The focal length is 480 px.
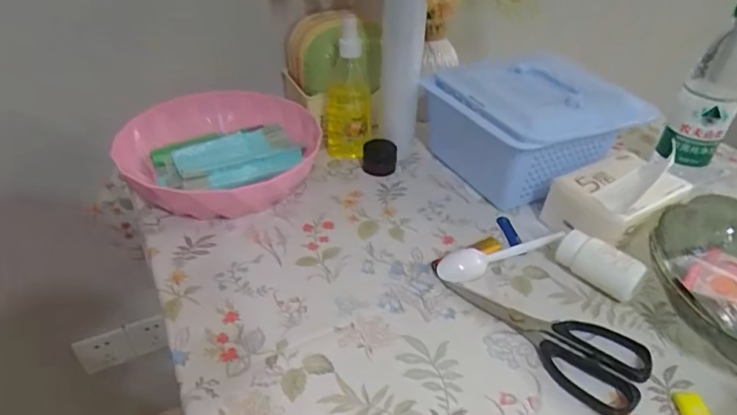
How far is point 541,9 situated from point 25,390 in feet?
3.611

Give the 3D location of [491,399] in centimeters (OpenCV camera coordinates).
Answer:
(9.7, 15.1, 37.7)

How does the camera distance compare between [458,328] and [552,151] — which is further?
[552,151]

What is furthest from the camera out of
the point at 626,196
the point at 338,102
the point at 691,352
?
the point at 338,102

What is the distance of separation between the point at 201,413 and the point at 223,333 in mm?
74

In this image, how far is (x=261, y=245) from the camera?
0.512 m

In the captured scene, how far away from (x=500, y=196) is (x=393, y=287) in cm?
17.9

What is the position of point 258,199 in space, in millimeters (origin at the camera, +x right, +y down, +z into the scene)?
(-120, -9, 521)

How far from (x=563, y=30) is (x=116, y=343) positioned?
3.164ft

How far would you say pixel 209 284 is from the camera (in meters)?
0.466

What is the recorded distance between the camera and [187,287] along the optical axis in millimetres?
465

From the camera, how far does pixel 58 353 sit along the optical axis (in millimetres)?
843

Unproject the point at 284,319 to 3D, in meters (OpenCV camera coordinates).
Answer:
(-0.076, 0.101, 0.435)

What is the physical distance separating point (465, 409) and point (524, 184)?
0.274 m

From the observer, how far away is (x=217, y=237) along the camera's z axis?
1.699 feet

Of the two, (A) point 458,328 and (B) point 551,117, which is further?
(B) point 551,117

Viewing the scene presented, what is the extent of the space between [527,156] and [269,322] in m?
0.311

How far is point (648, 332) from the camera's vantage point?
0.435 m

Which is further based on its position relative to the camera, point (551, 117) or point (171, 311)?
point (551, 117)

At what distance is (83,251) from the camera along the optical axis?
771mm

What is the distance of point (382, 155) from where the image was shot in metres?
0.628

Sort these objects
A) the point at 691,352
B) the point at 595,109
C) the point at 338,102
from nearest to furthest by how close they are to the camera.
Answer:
the point at 691,352 < the point at 595,109 < the point at 338,102

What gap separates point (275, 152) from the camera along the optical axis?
1.925ft
